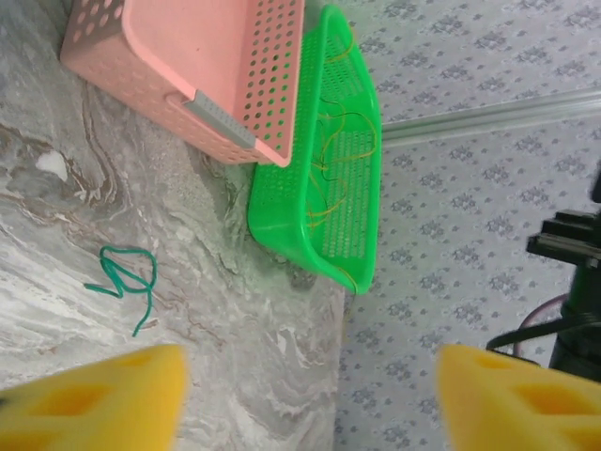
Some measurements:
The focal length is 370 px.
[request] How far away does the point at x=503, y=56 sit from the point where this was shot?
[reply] 65.9 cm
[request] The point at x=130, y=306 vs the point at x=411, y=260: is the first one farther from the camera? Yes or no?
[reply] no
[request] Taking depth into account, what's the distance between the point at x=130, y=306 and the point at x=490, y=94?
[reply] 77.0 cm
